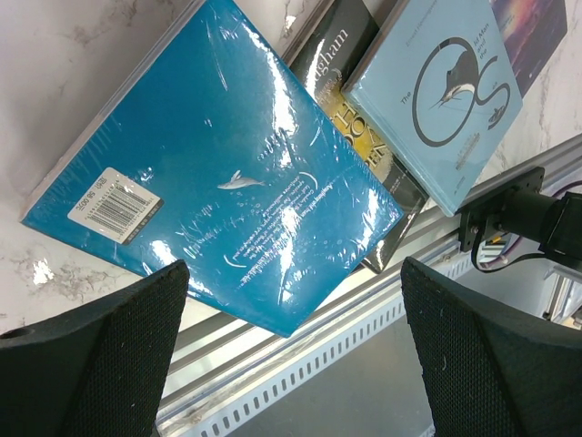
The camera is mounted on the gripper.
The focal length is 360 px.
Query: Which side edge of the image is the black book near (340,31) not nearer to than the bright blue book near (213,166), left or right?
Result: left
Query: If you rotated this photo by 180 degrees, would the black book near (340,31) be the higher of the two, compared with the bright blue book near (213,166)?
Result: no
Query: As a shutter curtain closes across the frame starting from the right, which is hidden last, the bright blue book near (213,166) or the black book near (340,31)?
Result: the bright blue book
